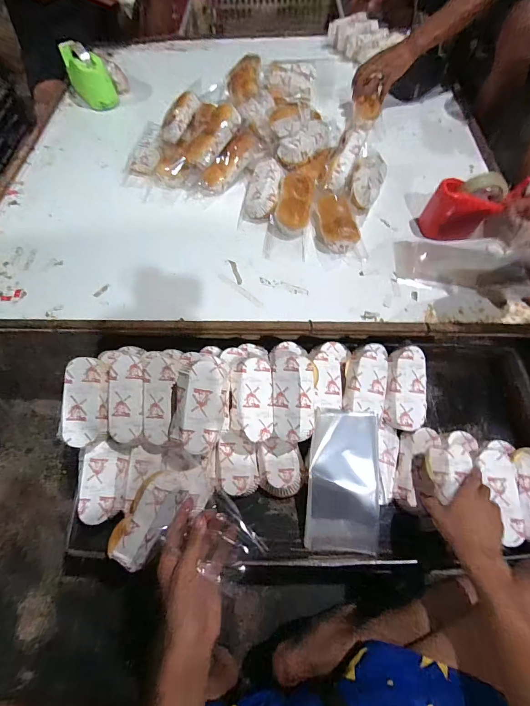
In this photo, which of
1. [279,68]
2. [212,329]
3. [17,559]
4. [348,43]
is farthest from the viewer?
[348,43]

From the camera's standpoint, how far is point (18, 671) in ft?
2.120

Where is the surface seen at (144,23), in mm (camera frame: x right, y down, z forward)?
(-456, -1249, 1286)

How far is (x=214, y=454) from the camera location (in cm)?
62.4

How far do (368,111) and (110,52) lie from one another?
1032mm

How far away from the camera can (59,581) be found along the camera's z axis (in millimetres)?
709

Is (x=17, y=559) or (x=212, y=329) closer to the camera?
(x=212, y=329)

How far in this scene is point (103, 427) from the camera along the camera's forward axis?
546 mm

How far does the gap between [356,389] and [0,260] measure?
78.4 centimetres

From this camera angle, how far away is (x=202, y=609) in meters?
0.327

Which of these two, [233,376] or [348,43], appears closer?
[233,376]

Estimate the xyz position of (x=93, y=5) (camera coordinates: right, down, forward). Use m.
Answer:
(-0.578, -1.172, 1.146)

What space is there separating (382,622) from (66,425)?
563 mm

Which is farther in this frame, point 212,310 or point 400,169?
point 400,169

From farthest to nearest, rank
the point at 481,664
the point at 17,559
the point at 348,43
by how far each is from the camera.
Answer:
1. the point at 348,43
2. the point at 17,559
3. the point at 481,664

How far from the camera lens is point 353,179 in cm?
75.2

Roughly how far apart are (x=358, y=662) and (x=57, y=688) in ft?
1.956

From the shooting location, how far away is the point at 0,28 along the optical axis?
5.232 ft

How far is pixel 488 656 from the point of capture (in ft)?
1.238

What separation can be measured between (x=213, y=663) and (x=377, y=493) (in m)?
0.399

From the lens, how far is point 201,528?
1.173 feet

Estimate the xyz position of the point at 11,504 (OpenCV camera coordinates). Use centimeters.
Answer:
(-59.4, 35.5, 79.5)

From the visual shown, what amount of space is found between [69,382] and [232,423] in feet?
0.878
